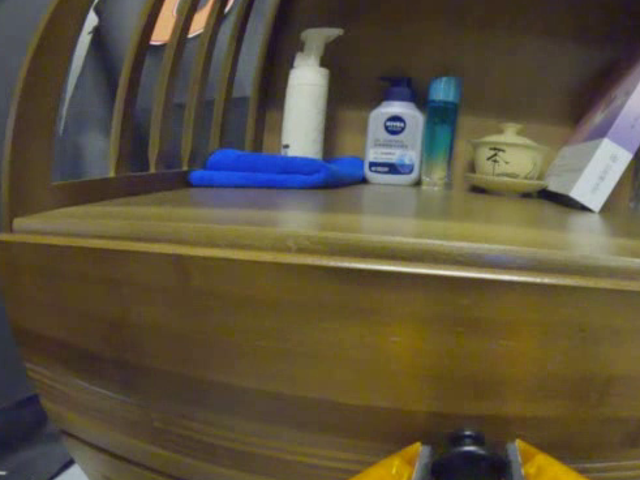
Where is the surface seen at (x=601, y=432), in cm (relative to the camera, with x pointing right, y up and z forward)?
(9.8, -8.2, 11.3)

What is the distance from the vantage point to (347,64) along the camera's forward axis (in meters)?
0.477

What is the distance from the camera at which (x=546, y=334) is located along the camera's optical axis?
0.115 meters

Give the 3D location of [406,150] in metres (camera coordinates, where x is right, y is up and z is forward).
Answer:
(0.086, 0.110, 0.434)

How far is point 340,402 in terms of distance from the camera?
5.56 inches

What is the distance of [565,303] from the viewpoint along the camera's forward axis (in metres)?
0.111

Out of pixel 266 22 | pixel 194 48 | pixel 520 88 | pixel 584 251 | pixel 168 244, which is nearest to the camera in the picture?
pixel 584 251

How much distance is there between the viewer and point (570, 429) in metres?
0.116

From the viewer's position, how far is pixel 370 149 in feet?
1.462

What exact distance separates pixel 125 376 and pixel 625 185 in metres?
0.515

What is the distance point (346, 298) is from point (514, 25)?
46.1cm

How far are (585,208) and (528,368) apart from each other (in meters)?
0.239

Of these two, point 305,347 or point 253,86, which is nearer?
point 305,347

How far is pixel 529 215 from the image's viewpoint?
0.219 m

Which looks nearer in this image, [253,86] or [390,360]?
[390,360]

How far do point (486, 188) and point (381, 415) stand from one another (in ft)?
1.030

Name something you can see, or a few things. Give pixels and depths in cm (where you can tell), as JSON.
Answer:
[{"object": "brown wooden countertop", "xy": [360, 219]}, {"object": "folded blue cloth", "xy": [273, 170], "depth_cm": 37.0}, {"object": "small dark round knob", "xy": [467, 461], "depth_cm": 11.5}]

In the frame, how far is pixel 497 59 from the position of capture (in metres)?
0.417
